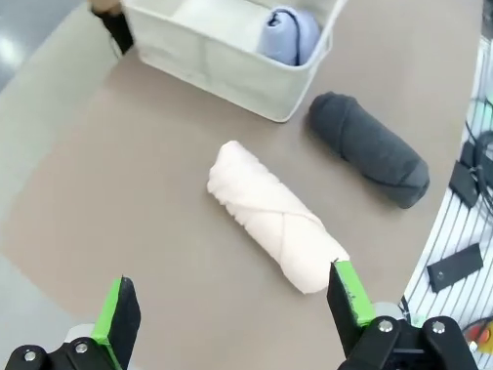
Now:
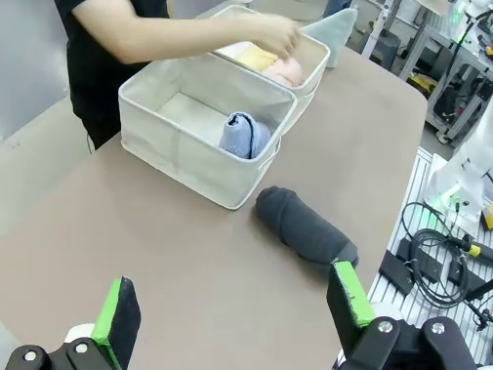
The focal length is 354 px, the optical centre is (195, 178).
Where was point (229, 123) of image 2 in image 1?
[269, 23]
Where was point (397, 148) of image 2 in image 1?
[460, 38]
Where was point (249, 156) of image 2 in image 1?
[297, 61]
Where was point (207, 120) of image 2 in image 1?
[238, 16]
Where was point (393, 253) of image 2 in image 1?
[458, 159]
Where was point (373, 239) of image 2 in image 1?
[441, 149]
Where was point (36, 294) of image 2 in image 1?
[68, 250]
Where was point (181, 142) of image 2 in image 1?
[210, 50]
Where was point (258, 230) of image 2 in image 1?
[313, 144]
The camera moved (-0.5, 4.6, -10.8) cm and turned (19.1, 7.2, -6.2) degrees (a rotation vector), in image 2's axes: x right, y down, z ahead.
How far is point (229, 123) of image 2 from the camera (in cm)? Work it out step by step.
Match in image 1: (269, 23)
Lens distortion: too large to triangulate
Depth by eye ~ 53.2 cm
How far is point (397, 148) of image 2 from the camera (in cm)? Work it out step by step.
Match in image 1: (460, 38)
Lens distortion: too large to triangulate
Depth by eye ~ 80.1 cm
